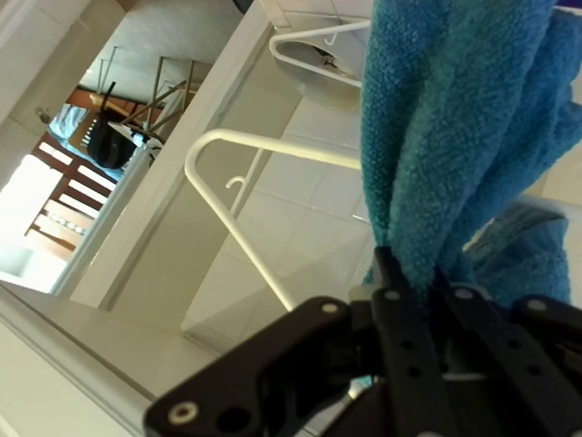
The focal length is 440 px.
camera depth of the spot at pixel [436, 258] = 14.0 cm
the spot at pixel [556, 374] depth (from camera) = 8.3 cm
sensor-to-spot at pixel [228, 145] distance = 79.4 cm
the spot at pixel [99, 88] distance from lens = 406.8 cm
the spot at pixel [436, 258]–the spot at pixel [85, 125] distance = 444.7 cm
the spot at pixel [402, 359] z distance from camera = 9.0 cm
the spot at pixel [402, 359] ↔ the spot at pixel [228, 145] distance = 73.3 cm
